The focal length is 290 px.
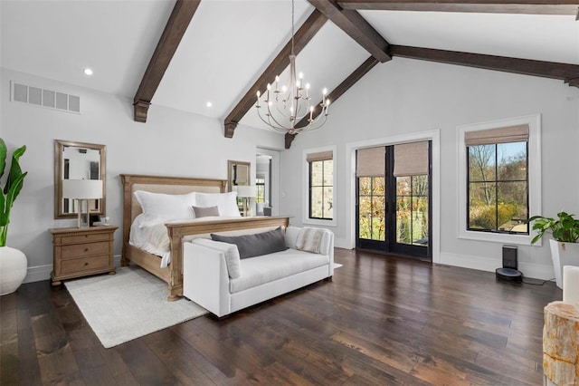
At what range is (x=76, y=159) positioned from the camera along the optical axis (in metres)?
4.19

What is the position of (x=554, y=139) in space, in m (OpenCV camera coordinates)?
(3.50, -0.70, 3.79)

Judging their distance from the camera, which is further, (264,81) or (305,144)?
(305,144)

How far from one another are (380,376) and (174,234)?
7.58 feet

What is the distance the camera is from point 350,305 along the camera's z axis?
2.97m

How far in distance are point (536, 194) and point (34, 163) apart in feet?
22.3

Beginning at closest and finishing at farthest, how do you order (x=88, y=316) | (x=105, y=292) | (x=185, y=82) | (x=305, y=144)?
(x=88, y=316) < (x=105, y=292) < (x=185, y=82) < (x=305, y=144)

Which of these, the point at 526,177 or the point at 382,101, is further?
the point at 382,101

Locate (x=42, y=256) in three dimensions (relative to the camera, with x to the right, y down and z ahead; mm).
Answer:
(-3370, 872, 3908)

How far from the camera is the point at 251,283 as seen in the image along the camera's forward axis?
2.84 metres

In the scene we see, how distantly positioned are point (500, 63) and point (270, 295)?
14.3 feet

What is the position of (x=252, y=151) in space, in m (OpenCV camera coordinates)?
(-0.84, -0.94, 6.53)

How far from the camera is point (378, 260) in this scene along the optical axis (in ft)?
16.5

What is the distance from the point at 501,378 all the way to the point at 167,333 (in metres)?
2.42

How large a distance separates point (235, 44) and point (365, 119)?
2.84 m

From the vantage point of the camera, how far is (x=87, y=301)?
306cm

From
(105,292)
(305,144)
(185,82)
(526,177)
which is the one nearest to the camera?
(105,292)

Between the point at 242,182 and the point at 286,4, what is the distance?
137 inches

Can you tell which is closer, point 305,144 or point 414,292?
point 414,292

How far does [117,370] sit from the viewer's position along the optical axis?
1.88 m

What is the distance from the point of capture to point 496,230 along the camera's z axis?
14.2 feet

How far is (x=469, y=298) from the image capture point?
10.5ft

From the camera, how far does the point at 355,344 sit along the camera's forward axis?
221 centimetres
